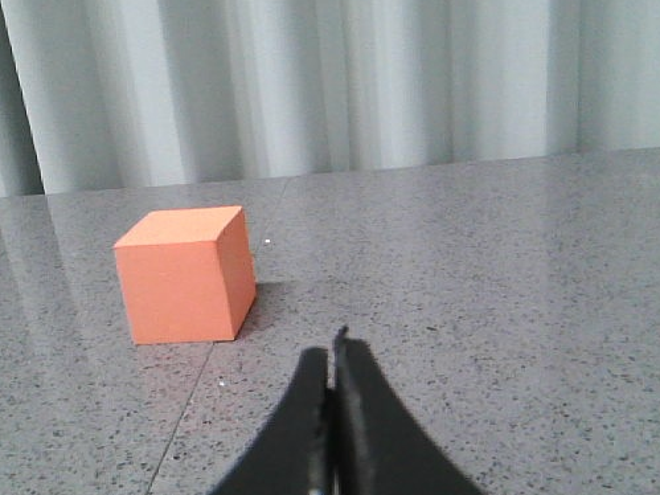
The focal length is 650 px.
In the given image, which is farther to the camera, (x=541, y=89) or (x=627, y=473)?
(x=541, y=89)

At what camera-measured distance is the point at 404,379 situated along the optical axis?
1.048 ft

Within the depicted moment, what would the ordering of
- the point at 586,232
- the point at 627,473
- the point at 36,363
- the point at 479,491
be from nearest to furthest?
1. the point at 479,491
2. the point at 627,473
3. the point at 36,363
4. the point at 586,232

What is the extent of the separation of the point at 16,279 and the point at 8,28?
0.32m

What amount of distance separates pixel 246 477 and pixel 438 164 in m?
0.65

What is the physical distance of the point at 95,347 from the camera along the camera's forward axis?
0.38 metres

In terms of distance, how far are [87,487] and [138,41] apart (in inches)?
20.12

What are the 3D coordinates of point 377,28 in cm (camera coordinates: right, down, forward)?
(4.8, -22.0, 64.6)

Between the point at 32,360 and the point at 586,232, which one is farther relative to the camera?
the point at 586,232

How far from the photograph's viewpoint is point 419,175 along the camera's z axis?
2.164 ft

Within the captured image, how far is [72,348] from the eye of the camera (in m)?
0.38

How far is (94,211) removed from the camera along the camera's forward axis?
0.64 metres

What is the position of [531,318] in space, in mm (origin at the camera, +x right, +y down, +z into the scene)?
(111, 39, 365)

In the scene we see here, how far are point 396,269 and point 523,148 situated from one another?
0.32 meters

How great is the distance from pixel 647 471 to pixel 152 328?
0.26 metres

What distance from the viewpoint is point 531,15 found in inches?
25.01

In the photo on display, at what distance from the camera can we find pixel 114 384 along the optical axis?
340mm

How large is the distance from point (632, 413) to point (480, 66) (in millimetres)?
469

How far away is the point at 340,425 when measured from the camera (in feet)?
0.29

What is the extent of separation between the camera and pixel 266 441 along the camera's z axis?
8.3cm

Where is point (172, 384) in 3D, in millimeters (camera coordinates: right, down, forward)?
(-80, 69, 336)

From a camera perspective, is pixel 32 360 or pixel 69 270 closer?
pixel 32 360

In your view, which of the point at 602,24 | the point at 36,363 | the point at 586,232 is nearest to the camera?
the point at 36,363
